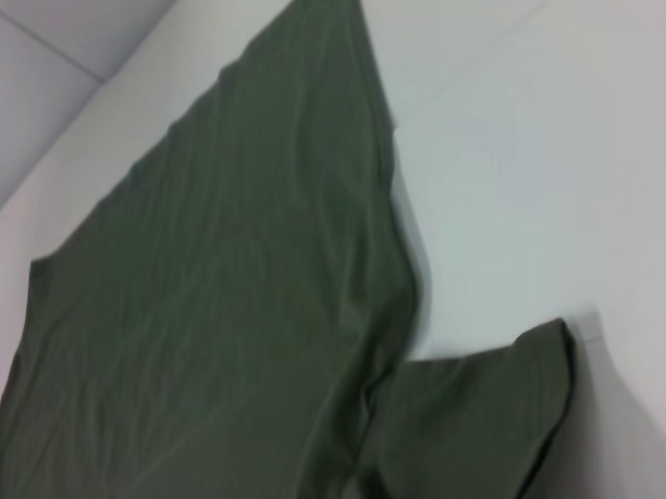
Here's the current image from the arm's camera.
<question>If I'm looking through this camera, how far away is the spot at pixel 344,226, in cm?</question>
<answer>~38.0 cm</answer>
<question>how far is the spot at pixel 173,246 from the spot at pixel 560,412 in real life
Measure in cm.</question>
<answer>~38.7 cm</answer>
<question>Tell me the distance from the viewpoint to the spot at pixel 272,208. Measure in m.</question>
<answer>~0.456 m</answer>
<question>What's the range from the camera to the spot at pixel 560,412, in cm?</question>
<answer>~23.7 cm</answer>
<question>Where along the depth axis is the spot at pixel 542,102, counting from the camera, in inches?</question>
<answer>~12.3 in</answer>
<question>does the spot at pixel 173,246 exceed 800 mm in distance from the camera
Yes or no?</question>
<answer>no</answer>
